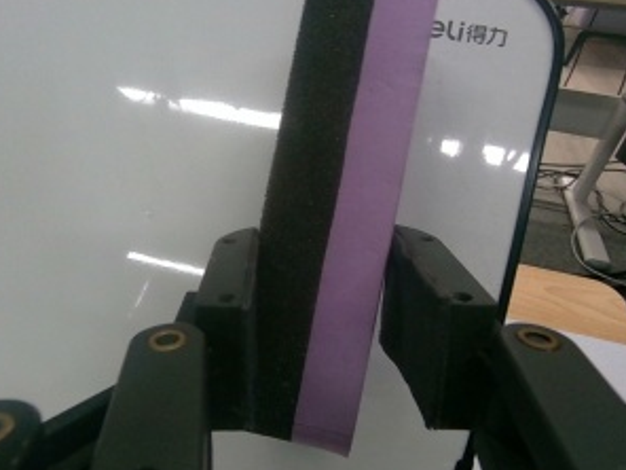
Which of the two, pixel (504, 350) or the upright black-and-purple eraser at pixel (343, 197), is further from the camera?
the upright black-and-purple eraser at pixel (343, 197)

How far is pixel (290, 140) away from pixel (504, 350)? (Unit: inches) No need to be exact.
2 in

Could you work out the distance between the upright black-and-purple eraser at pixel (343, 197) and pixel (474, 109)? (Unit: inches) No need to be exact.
3 in

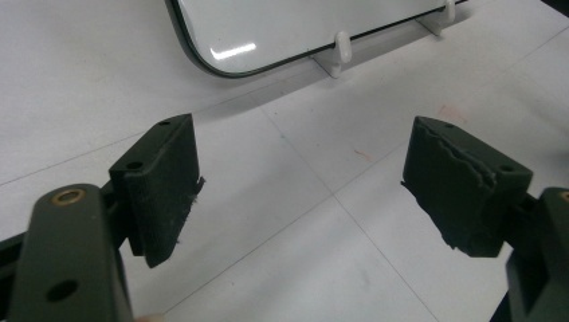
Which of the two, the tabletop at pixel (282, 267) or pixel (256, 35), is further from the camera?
pixel (256, 35)

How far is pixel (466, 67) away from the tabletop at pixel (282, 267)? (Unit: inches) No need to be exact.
12 in

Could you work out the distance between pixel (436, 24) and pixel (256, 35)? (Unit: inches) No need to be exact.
10 in

